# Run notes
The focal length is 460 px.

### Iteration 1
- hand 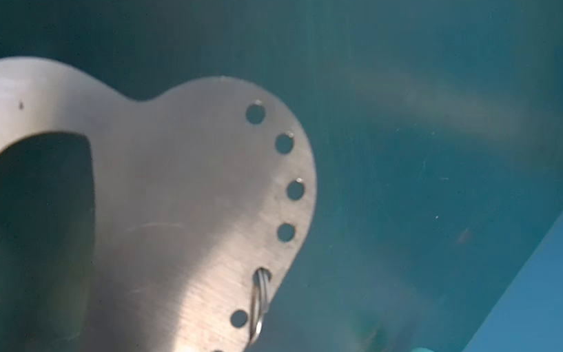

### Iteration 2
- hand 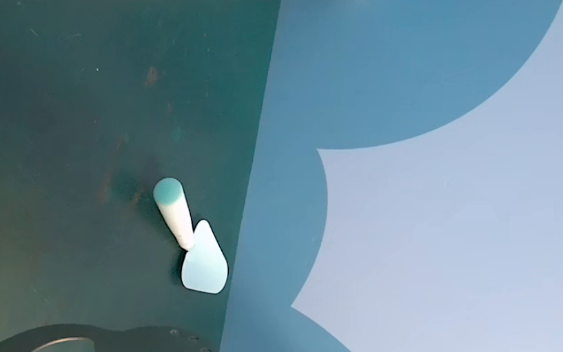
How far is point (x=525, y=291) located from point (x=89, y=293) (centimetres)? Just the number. 52.3
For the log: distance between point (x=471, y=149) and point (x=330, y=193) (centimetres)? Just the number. 16.9
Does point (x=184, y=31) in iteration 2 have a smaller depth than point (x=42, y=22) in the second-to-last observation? No.
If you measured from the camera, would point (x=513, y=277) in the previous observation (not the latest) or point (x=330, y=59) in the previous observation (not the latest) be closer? point (x=330, y=59) in the previous observation (not the latest)
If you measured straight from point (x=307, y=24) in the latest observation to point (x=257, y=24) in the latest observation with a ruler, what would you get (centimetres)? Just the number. 13.8
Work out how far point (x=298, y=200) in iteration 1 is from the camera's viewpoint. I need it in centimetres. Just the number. 15.0
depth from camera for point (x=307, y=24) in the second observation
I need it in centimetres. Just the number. 72.5
